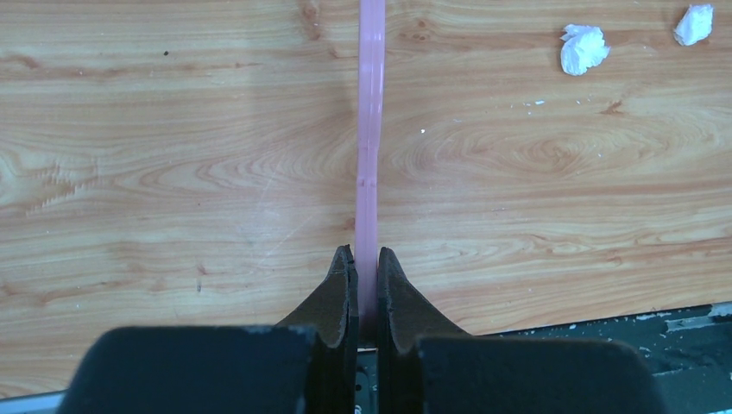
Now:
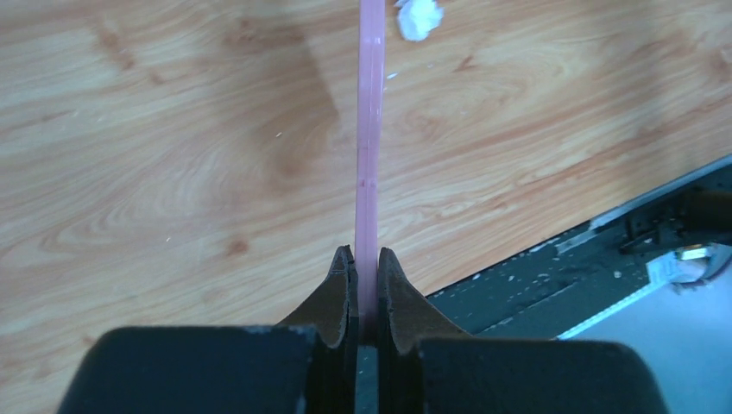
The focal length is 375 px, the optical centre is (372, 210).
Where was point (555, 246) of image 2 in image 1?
[665, 321]
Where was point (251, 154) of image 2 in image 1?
[393, 141]
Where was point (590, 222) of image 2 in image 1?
[710, 307]
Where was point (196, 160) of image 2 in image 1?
[344, 133]
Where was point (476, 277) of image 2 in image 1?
[572, 327]
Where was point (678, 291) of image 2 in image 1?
out of view
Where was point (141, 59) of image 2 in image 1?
[328, 35]
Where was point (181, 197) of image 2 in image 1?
[321, 163]
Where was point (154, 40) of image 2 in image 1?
[343, 21]
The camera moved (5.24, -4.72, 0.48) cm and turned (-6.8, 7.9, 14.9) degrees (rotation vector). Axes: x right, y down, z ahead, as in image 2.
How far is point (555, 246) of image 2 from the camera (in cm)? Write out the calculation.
Match in image 1: (665, 321)
Lens distortion: small
Corrected for the turn = (665, 321) rotated by (6.8, -7.9, -14.9) degrees = (597, 203)
Disparity in y = 203 - 246 = -43 px
Pixels from centre = 203 - 210 = -7 px
Depth = (focal length * move down - pixels from centre * move ahead) / disparity = (375 * (-4.72) - (-7) * 0.48) / (-43) = (-1770 - (-3.36)) / (-43) = -1766.64 / (-43) = 41.1 cm
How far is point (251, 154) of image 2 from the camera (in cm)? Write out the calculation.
Match in image 1: (393, 141)
Lens distortion: small
Corrected for the turn = (393, 141) rotated by (6.8, -7.9, -14.9) degrees = (317, 97)
Disparity in x = 317 - 251 = 66 px
Pixels from centre = 317 - 372 = -55 px
Depth = (focal length * move right - pixels from centre * move ahead) / disparity = (375 * 5.24 - (-55) * 0.48) / 66 = (1965 - (-26.4)) / 66 = 1991.4 / 66 = 30.2 cm
